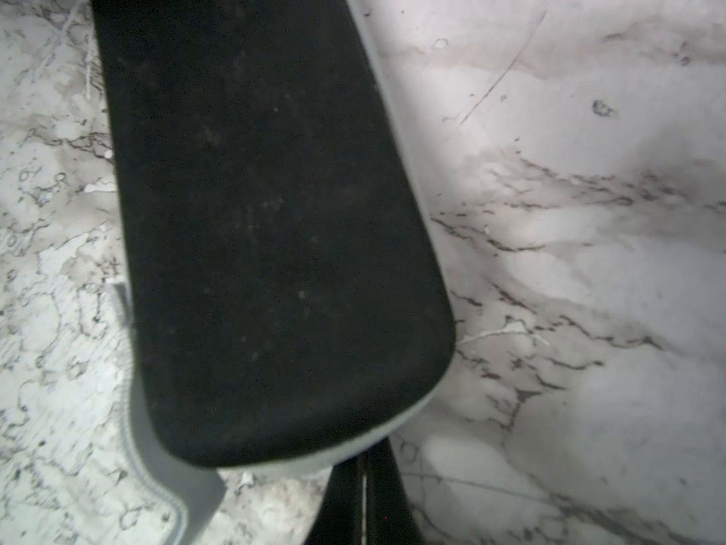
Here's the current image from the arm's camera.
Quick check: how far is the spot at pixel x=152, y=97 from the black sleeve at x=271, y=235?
2.4in
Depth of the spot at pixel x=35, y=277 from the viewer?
5.4in
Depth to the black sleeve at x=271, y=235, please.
3.2in
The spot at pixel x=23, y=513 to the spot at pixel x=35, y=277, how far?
3.4in
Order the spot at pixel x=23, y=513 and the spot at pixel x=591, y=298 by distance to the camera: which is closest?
the spot at pixel x=591, y=298
